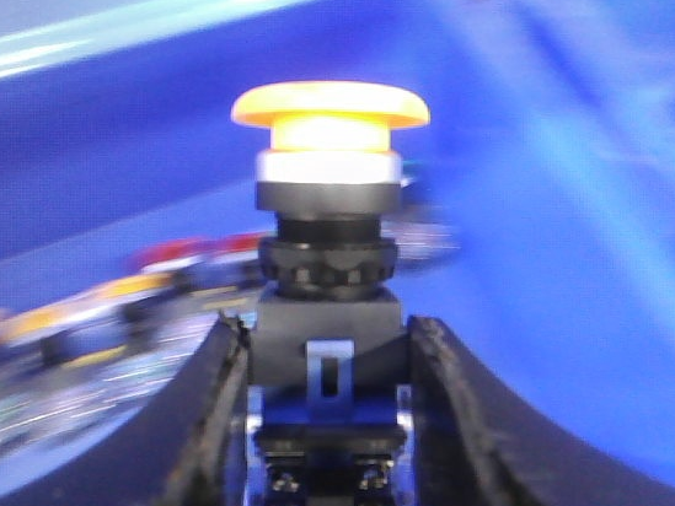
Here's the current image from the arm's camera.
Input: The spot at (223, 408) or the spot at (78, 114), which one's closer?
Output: The spot at (223, 408)
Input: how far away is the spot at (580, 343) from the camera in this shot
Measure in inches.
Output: About 12.5 inches
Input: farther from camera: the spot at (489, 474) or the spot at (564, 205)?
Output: The spot at (564, 205)
